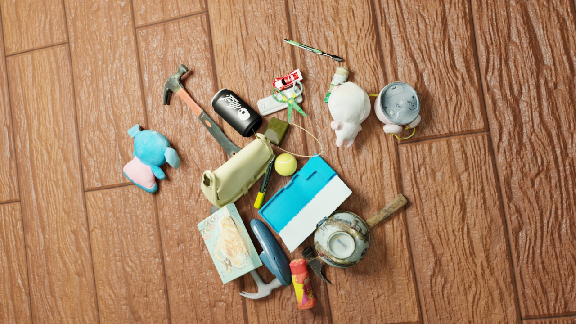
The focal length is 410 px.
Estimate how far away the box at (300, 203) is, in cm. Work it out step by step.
Opposite edges: (275, 230), (335, 171)
True size ≈ 24.1 cm
Size in pixels = √((335 - 275)² + (230 - 171)²) = 84 px
Depth = focal length × true size / size in pixels = 410 × 24.1 / 84 = 117.6 cm
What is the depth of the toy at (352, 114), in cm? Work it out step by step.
Opposite edges: (342, 83), (350, 147)
True size ≈ 17.7 cm
Size in pixels = √((350 - 342)² + (147 - 83)²) = 64 px
Depth = focal length × true size / size in pixels = 410 × 17.7 / 64 = 113.4 cm
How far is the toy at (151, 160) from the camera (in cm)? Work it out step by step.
Opposite edges: (132, 126), (177, 168)
True size ≈ 18.9 cm
Size in pixels = √((177 - 132)² + (168 - 126)²) = 62 px
Depth = focal length × true size / size in pixels = 410 × 18.9 / 62 = 125.0 cm
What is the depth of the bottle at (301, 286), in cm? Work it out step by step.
Opposite edges: (297, 259), (308, 309)
True size ≈ 14.5 cm
Size in pixels = √((308 - 297)² + (309 - 259)²) = 51 px
Depth = focal length × true size / size in pixels = 410 × 14.5 / 51 = 116.6 cm
